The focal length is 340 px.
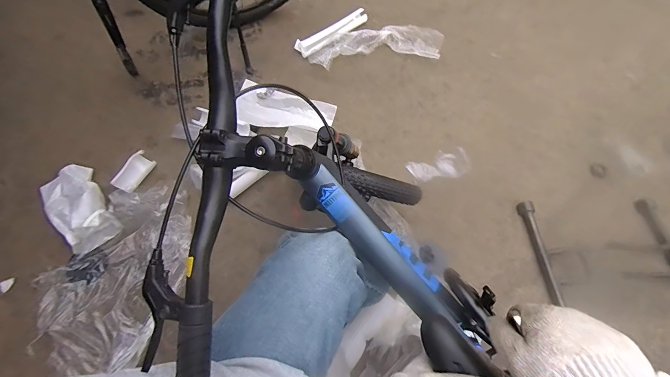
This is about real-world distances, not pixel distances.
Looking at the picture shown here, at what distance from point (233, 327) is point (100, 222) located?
752 millimetres

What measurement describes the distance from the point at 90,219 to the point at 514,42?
65.61 inches

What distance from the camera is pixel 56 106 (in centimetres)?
120.3

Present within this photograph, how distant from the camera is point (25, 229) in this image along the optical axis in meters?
1.044

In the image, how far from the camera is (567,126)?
1.183 metres

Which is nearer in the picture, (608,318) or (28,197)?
(608,318)

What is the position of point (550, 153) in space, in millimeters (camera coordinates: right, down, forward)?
(712, -115, 1136)

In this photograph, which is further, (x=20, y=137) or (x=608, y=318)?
(x=20, y=137)

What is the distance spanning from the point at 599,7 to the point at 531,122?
3.723 feet

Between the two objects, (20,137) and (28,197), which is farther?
(20,137)

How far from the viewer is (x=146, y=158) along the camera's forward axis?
1063 millimetres

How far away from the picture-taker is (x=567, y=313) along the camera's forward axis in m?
0.305

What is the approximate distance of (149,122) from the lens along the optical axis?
3.844 ft

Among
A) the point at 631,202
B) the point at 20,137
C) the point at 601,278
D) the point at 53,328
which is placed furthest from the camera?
the point at 20,137

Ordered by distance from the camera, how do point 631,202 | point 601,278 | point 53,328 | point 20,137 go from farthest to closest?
point 20,137, point 631,202, point 601,278, point 53,328

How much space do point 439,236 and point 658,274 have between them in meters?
0.599

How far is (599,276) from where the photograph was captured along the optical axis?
37.05 inches

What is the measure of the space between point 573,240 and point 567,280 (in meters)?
0.121

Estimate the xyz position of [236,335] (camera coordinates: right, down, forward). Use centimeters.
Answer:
(-12.5, 18.8, 44.0)

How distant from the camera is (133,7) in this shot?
1.185 m

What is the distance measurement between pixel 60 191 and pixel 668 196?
1.865 metres

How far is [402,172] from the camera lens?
1126mm

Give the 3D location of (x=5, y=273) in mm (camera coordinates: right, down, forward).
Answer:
(-981, 254, 1025)
